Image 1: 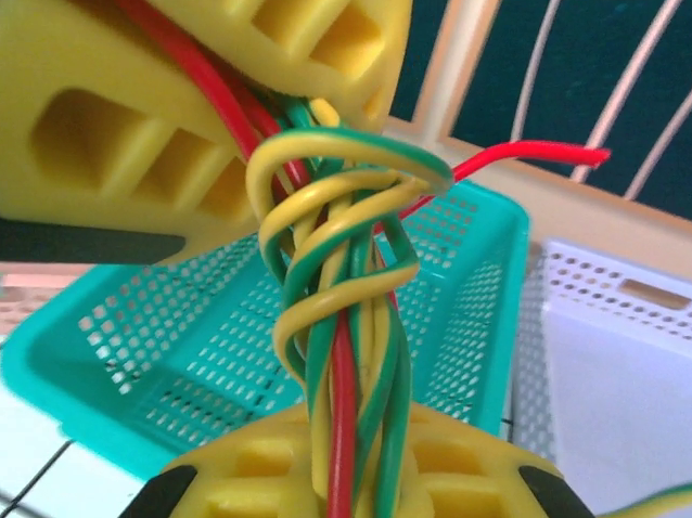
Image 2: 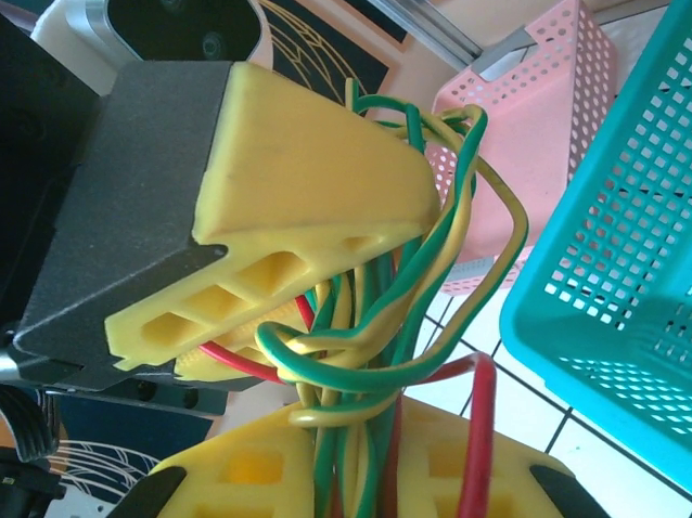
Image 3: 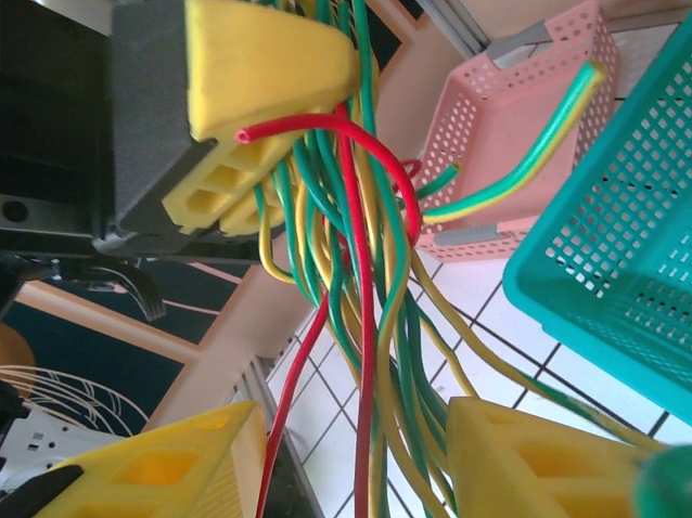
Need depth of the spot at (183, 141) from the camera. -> 9.2 cm
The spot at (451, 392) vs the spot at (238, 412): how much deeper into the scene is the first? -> 38.3 cm
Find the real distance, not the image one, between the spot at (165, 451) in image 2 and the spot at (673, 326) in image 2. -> 77.3 cm
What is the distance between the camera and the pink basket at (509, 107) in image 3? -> 61.1 cm
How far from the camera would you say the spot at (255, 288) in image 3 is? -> 79.2 cm
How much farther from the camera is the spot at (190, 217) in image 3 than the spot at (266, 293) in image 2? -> 4.3 cm
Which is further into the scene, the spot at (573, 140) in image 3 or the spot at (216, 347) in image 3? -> the spot at (216, 347) in image 3
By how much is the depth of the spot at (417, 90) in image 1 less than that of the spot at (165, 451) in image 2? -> 29.4 cm
